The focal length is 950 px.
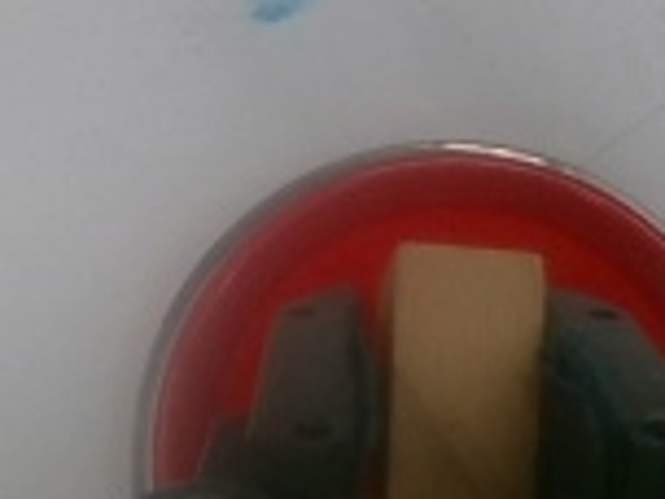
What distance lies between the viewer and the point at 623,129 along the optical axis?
0.143 meters

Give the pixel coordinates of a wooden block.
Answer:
[457,413]

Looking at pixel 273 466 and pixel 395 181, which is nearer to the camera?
pixel 273 466

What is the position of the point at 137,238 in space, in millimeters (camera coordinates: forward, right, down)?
(134, -27, -1)

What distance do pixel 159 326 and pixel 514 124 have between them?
59 mm

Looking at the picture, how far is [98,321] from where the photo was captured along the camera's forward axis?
0.130 meters

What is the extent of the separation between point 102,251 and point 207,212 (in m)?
0.015

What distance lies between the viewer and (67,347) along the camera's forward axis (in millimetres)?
129

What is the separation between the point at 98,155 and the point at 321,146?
3.1 cm

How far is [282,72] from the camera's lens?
0.141m

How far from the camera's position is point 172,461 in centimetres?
11.3

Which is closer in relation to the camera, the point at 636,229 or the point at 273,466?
the point at 273,466

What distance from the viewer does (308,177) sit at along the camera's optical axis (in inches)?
5.41

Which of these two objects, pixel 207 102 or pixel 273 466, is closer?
pixel 273 466

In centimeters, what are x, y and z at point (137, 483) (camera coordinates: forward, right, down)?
(12.4, -2.6, 3.1)

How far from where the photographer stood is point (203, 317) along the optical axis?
0.117 m

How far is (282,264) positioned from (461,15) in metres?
0.051

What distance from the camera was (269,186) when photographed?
0.137 metres
